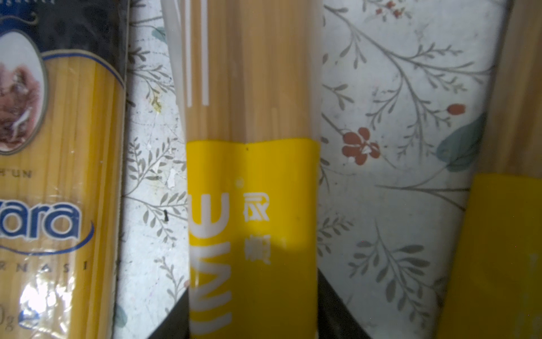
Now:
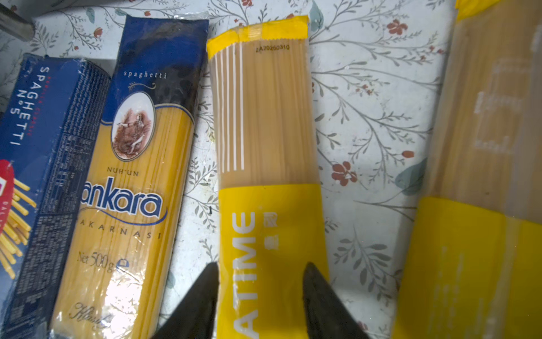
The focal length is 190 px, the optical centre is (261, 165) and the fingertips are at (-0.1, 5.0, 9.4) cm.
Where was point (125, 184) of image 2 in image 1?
[12, 193]
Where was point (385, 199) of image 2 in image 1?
[422, 180]
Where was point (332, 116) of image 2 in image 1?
[340, 58]
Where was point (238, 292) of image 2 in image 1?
out of view
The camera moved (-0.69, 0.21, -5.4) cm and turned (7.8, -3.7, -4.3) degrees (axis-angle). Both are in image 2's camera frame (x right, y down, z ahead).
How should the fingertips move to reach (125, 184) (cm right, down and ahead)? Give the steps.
In image 1: (12, 193)
Lens distortion: small
Corrected for the turn = (12, 193) rotated by (-7.8, 3.7, 4.3) degrees = (36, 199)
Shift in x = 36 - 125 = -89 px
Pixels from centre = 36 - 261 = -225 px
Depth = (focal length * move right - pixels from centre * move ahead) / shift = (190 * (-0.69) - (-225) * (-5.4)) / (-89) = (-131.1 - 1215) / (-89) = -1346.1 / (-89) = 15.1 cm
Right of the camera = (x - centre x) * depth / focal length = (125 - 261) * 15.1 / 190 = -10.8 cm
Down from the camera = (y - centre y) * depth / focal length = (184 - 165) * 15.1 / 190 = 1.5 cm
Offset = (right, down, depth) - fingertips = (-10.8, 1.5, 15.1) - (-0.1, 5.0, 9.4) = (-10.7, -3.5, 5.7) cm
Between the fingers? no
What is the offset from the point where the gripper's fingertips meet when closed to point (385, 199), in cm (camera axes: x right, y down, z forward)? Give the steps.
In image 1: (422, 180)
Lens distortion: small
Corrected for the turn = (422, 180) rotated by (-7.8, 3.7, 4.3) degrees = (446, 222)
Shift in x = 446 - 385 = 61 px
Pixels from centre = 446 - 261 = 185 px
Depth = (focal length * move right - pixels from centre * move ahead) / shift = (190 * (-0.69) - 185 * (-5.4)) / 61 = (-131.1 - (-999)) / 61 = 867.9 / 61 = 14.2 cm
Right of the camera = (x - centre x) * depth / focal length = (385 - 261) * 14.2 / 190 = 9.3 cm
Down from the camera = (y - centre y) * depth / focal length = (199 - 165) * 14.2 / 190 = 2.5 cm
Offset = (right, down, depth) - fingertips = (9.3, 2.5, 14.2) - (-0.1, 5.0, 9.4) = (9.4, -2.5, 4.8) cm
Between the fingers? no
